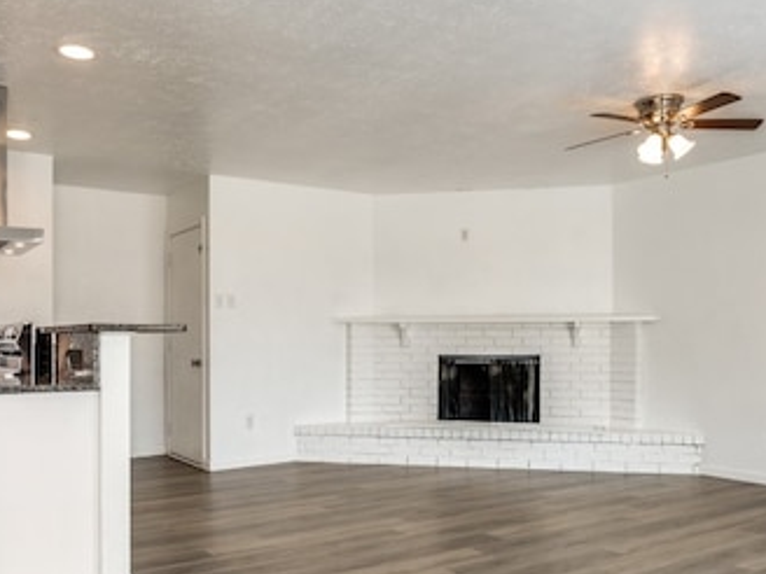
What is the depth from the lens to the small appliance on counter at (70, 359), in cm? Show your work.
Opposite edges: (35, 355), (98, 355)
Actual size across the view ≈ 29.8 cm
Size in pixels = 98 - 35 = 63 px
Focal length ≈ 760 px
Distance = focal length · actual size / size in pixels = 760 · 29.8 / 63 = 359.5 cm
